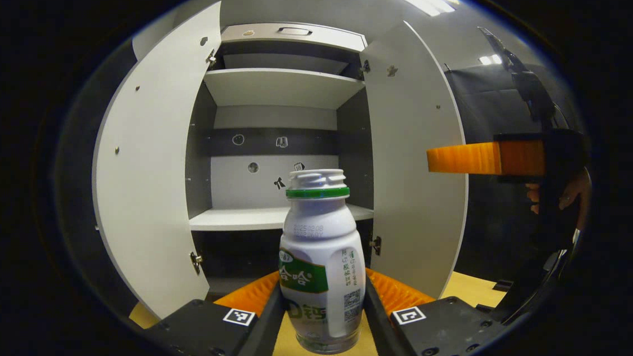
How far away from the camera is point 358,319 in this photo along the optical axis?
90 mm

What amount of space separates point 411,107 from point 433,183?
18.5 centimetres

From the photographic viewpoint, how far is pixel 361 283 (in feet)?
0.298

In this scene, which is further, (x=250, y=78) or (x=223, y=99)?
(x=223, y=99)

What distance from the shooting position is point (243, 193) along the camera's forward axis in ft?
2.041

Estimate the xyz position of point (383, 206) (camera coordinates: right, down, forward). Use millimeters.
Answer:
(171, 81, 426)

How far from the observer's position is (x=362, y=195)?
543 mm

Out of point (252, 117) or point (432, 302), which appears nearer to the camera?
point (432, 302)

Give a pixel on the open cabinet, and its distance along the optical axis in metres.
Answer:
(279, 89), 0.521 metres

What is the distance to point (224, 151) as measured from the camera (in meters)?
0.597

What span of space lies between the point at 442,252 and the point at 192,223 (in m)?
0.526

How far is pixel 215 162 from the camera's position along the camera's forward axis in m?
0.587

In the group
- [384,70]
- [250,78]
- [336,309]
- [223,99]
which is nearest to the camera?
[336,309]

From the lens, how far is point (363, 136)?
1.706ft

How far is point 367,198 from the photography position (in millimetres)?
514

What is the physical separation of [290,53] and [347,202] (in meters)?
0.673

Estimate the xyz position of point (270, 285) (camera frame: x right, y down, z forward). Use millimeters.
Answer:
(-34, 88, 104)

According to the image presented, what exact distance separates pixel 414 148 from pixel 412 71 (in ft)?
0.664
